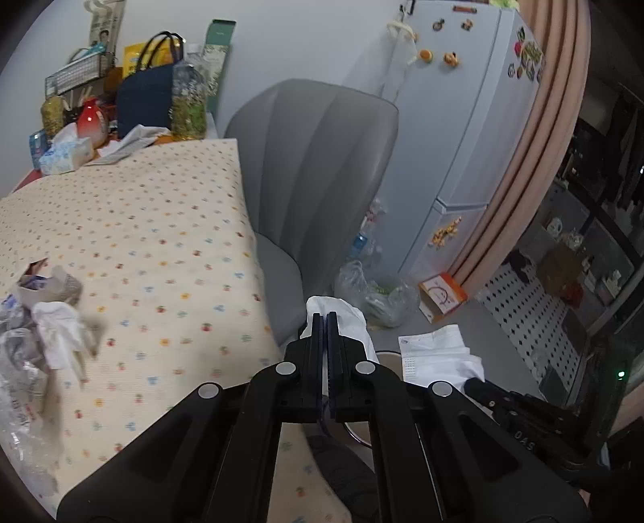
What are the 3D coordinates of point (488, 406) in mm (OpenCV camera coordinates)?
(139, 125, 143)

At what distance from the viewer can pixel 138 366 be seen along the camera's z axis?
13.4 centimetres

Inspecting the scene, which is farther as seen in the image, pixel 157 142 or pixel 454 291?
pixel 454 291

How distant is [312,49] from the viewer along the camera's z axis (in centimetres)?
71.7

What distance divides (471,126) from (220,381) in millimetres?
920

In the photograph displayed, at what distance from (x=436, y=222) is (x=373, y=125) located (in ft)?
1.884

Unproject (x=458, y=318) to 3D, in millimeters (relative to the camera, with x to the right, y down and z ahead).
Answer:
(768, 340, 1214)

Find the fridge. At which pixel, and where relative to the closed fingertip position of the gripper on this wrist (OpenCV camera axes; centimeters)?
[455, 120], offset (46.9, -51.7, 55.0)

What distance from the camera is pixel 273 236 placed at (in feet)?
2.337

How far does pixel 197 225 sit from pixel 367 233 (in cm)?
85.6

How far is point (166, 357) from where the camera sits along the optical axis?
14.7cm

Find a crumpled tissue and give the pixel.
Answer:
(350, 317)

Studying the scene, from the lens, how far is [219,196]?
12.25 inches

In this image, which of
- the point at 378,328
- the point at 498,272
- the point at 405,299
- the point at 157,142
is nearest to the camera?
the point at 157,142

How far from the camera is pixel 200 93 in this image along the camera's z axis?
39.7cm

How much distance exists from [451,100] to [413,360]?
0.878 meters

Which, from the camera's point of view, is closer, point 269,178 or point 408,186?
point 269,178

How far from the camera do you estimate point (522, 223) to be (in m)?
0.877

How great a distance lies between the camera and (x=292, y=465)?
4.57 inches

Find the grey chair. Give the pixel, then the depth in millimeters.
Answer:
(314, 160), 560 millimeters
